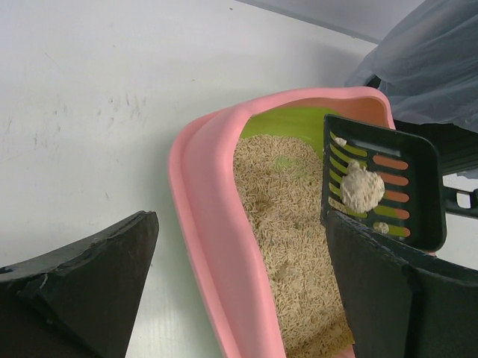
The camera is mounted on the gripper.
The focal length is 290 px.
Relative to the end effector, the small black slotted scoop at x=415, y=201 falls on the right.
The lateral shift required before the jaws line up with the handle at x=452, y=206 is 18 cm to the right.
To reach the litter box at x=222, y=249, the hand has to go left.
